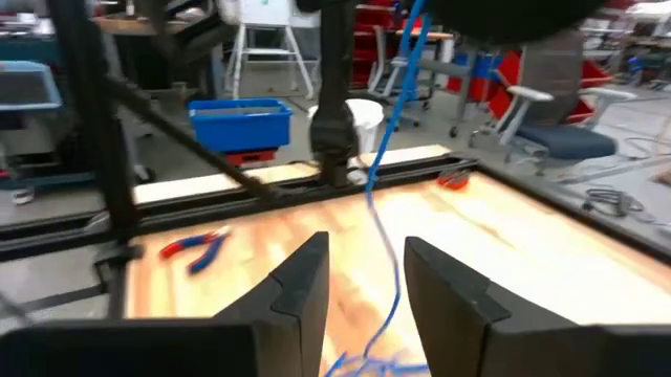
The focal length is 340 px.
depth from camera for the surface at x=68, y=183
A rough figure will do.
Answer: 214 cm
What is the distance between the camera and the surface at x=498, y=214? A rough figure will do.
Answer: 62 cm
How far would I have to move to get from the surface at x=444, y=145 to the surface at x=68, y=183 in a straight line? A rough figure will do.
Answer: 297 cm
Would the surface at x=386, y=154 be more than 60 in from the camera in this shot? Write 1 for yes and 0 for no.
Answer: 0
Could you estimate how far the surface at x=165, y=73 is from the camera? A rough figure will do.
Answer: 290 cm
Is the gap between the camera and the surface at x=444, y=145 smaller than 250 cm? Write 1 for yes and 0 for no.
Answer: 0
